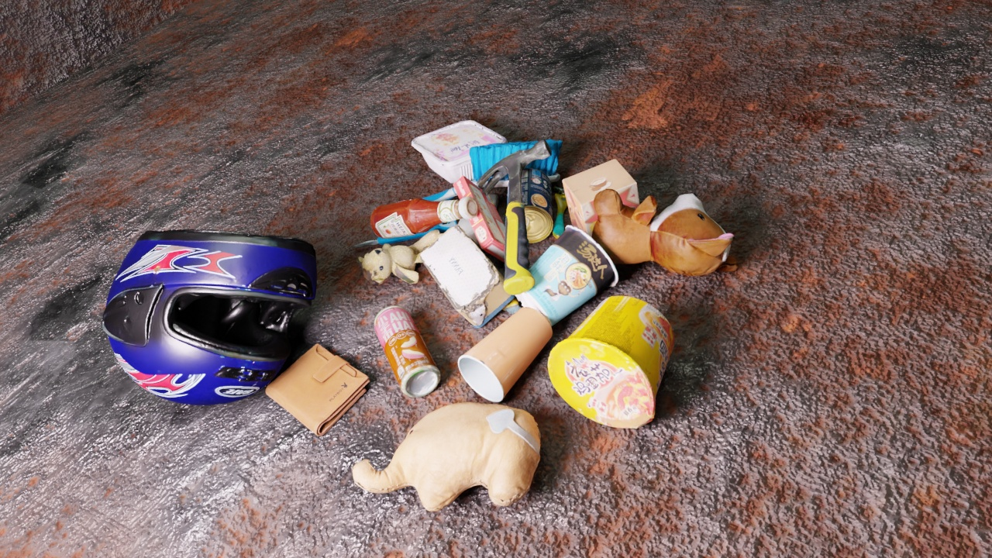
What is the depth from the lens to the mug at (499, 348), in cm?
95.7
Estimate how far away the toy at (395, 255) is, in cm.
116.9
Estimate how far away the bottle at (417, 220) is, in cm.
115.3
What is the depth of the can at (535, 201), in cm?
117.2
